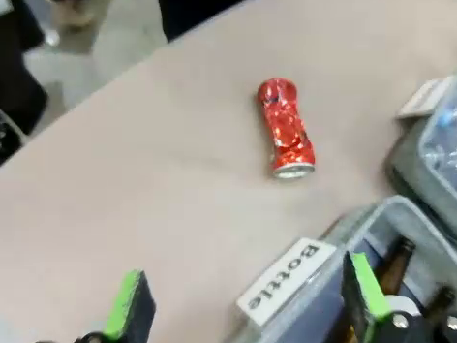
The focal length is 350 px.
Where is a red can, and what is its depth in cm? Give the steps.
Location: (293, 153)
Edges: (276, 78), (296, 177)
Size in pixels = √((296 - 276)² + (177 - 78)²) = 101 px
Real size ≈ 12.7 cm
Depth = focal length · real size / size in pixels = 350 · 12.7 / 101 = 44.0 cm
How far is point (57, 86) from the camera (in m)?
1.356
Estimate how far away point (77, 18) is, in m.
1.413
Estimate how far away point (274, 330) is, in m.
0.301
